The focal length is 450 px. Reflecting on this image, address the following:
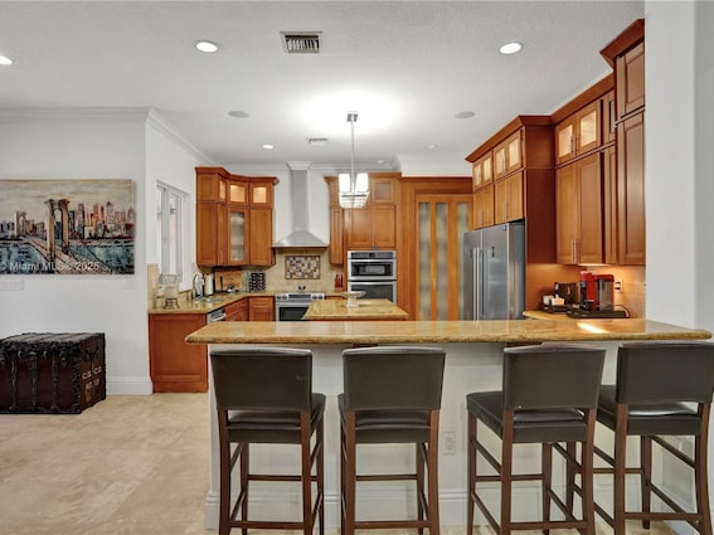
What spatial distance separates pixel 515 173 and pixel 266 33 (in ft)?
8.64

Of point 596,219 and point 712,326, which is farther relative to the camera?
point 596,219

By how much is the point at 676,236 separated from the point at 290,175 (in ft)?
17.7

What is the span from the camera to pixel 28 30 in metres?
2.77

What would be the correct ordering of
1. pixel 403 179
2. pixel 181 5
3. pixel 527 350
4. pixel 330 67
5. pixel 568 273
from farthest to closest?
1. pixel 403 179
2. pixel 568 273
3. pixel 330 67
4. pixel 181 5
5. pixel 527 350

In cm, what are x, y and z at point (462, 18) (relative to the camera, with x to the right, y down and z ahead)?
(64, -152, 274)

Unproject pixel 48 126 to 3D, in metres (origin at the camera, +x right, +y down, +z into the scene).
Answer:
(-3.05, -1.40, 4.30)

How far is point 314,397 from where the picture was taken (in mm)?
2037

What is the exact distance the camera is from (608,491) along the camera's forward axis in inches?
92.1

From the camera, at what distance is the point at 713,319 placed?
2163 millimetres

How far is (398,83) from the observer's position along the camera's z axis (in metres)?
3.70

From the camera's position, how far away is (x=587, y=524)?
70.0 inches

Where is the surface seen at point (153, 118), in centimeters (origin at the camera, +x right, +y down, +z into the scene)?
(-205, -149, 441)

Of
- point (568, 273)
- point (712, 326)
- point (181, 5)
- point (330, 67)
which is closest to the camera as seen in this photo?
point (712, 326)

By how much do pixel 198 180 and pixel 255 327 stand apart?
426cm

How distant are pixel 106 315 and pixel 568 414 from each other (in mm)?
4199

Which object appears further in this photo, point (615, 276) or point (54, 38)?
point (615, 276)

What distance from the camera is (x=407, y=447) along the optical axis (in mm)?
2276

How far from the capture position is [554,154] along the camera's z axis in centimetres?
416

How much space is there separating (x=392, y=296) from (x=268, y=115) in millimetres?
3049

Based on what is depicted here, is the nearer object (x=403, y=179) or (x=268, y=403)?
(x=268, y=403)

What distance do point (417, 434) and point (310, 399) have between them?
0.46 m

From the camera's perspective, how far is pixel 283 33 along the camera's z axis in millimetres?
2852
